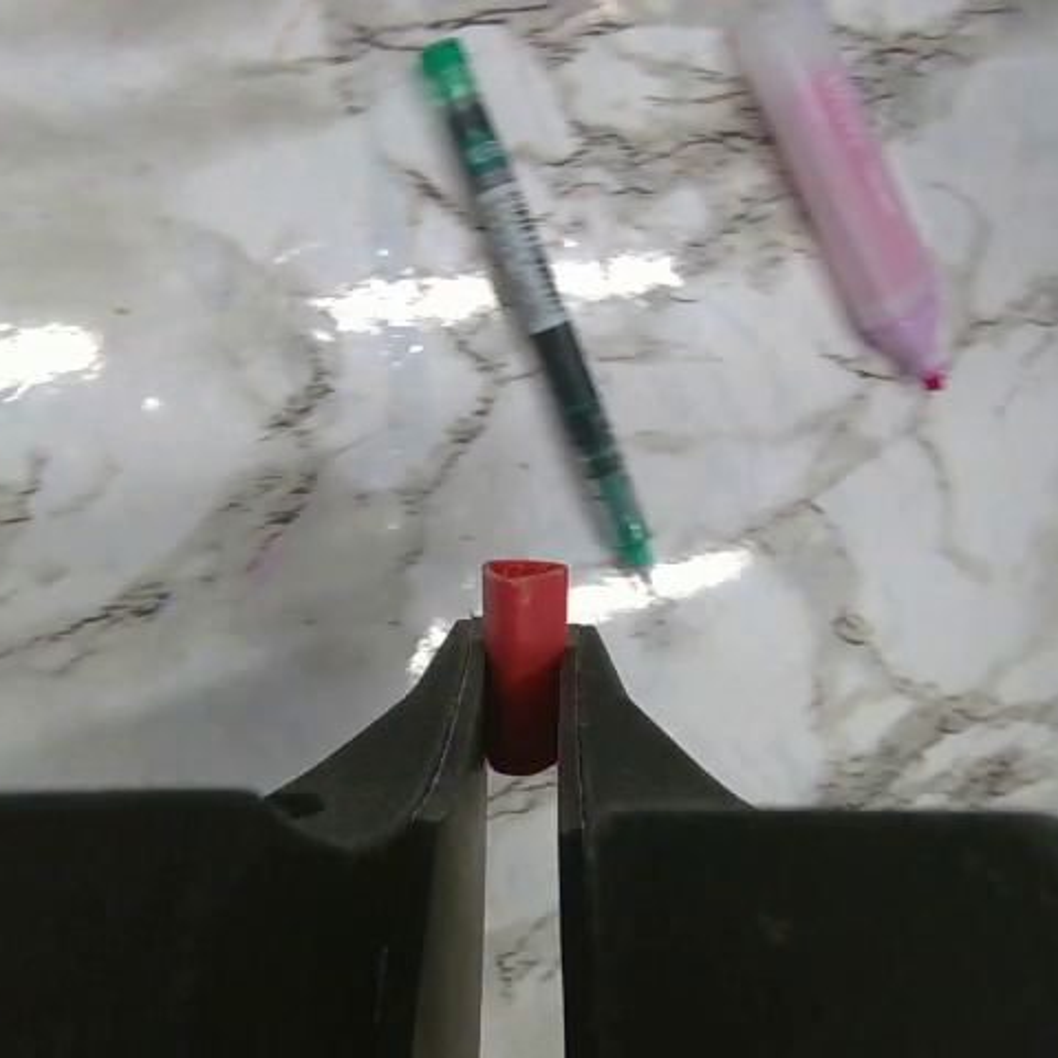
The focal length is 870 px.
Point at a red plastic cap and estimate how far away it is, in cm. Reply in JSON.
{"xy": [523, 594], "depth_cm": 11.9}
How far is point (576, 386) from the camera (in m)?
0.185
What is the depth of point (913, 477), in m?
0.239
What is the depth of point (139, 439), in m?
0.158
